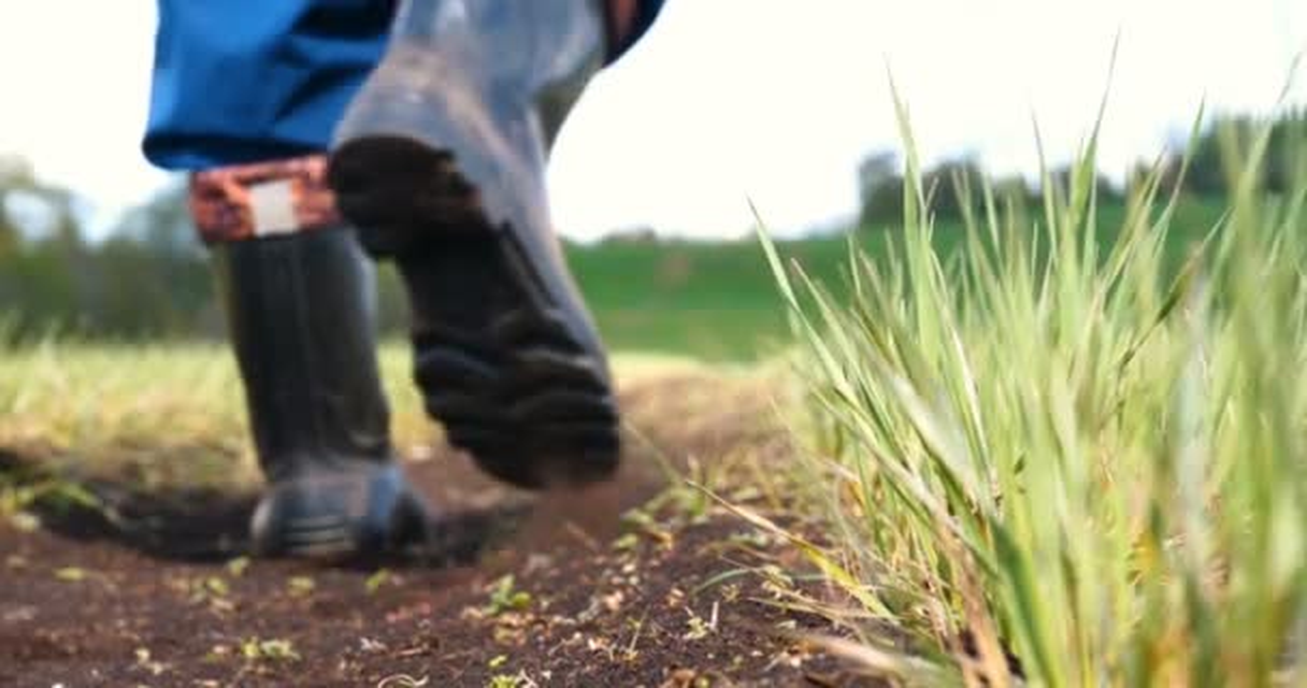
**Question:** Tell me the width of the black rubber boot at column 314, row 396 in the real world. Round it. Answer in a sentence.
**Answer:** The width across the black rubber boot at column 314, row 396 works out to 0.1 meters.

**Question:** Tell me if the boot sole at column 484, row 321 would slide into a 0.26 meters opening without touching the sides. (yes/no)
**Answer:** Yes.

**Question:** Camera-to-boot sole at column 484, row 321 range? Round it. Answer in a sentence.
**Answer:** Relative to the camera, the boot sole at column 484, row 321 sits at a depth of 1.8 meters.

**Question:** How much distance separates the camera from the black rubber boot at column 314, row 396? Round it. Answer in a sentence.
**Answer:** Looking through the camera, the black rubber boot at column 314, row 396 is about 2.1 meters away.

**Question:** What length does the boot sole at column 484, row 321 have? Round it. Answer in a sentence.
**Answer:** The longest visible dimension of the boot sole at column 484, row 321 is 0.3 meters.

